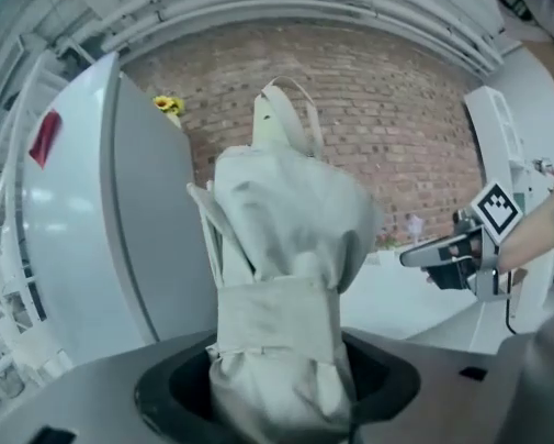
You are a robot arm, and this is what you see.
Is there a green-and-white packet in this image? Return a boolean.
false

Point to a folded beige umbrella.
(285, 246)

